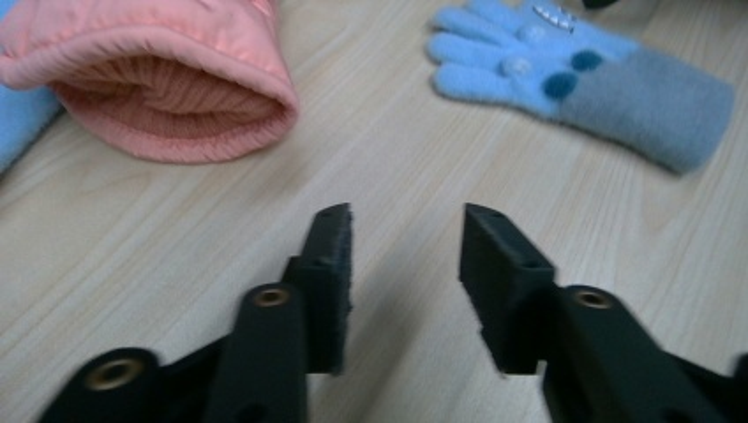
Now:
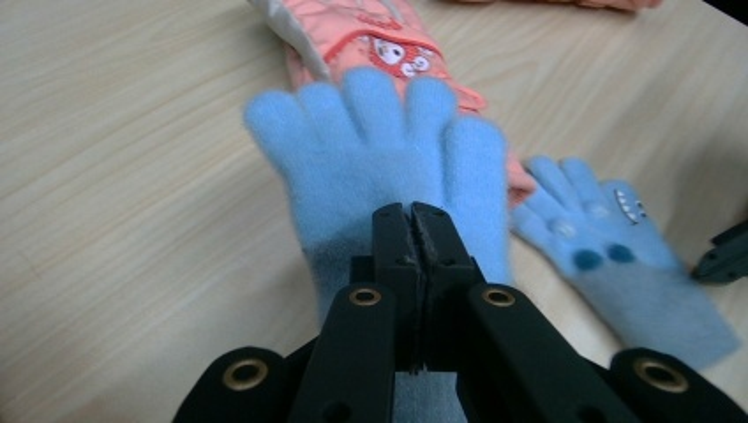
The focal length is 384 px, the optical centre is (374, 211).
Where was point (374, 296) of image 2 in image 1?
on the gripper
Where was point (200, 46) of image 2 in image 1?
out of view
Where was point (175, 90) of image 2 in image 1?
out of view
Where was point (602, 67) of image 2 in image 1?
out of view
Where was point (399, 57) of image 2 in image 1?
out of view
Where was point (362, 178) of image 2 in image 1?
out of view
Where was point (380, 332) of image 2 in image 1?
on the gripper
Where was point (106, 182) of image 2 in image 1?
out of view
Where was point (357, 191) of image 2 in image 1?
out of view
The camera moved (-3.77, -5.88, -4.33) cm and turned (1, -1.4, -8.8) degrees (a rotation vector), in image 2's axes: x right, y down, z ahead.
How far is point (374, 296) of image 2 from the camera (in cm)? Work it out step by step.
Match in image 1: it moves with the camera, so can't triangulate
Estimated depth ~ 7.3 cm
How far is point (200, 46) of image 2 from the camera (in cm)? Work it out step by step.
Match in image 1: out of view, so can't triangulate
Estimated depth ~ 25.0 cm
